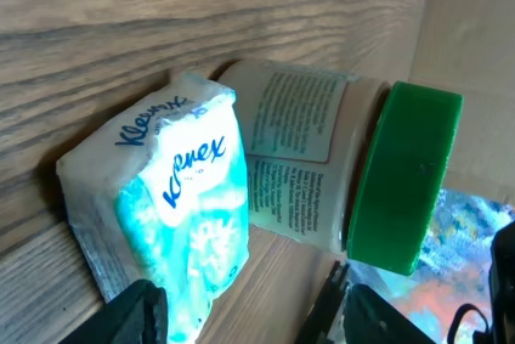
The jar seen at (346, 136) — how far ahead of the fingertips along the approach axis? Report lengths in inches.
The axial distance from the jaws to the jar seen at (346, 136) is 1.6in.
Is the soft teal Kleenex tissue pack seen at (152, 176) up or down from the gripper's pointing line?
In the gripper's own frame, the vertical direction toward the soft teal Kleenex tissue pack seen at (152, 176) is up.
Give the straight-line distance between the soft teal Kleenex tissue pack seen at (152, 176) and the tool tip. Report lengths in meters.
Straight-line range from the fingertips to the soft teal Kleenex tissue pack seen at (152, 176): 0.038m.
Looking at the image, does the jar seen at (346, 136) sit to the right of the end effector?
Yep.
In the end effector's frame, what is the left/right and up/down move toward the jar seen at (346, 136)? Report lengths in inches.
To center the jar seen at (346, 136) on the tool axis, the gripper moves 1.2in right and 1.0in up.
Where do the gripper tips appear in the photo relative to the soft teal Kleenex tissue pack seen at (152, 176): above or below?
In the photo, the gripper tips are below the soft teal Kleenex tissue pack seen at (152, 176).
